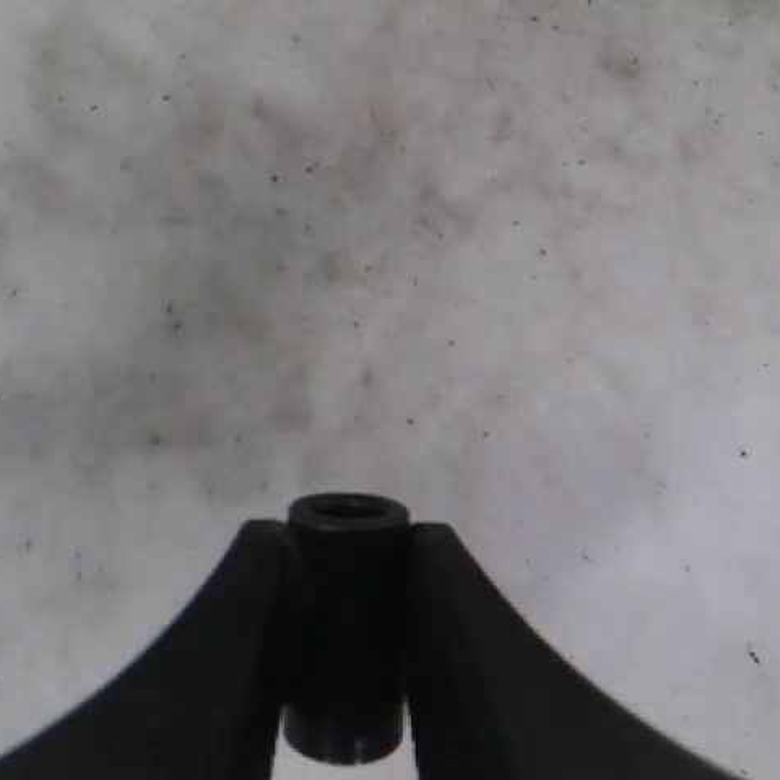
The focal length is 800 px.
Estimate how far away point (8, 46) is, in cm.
14.7
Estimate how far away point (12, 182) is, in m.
0.147
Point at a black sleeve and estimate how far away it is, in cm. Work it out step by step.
Position in the image: (346, 626)
Opposite edges: (304, 628), (403, 629)
Apparent span = √((403 - 304)² + (629 - 628)²) = 99 px
Real span ≈ 1.3 cm
Distance from the camera = focal length · real span / apparent span = 800 · 1.3 / 99 = 10.5 cm
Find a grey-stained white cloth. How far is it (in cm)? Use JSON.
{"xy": [294, 244], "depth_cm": 15.7}
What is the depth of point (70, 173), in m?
0.149
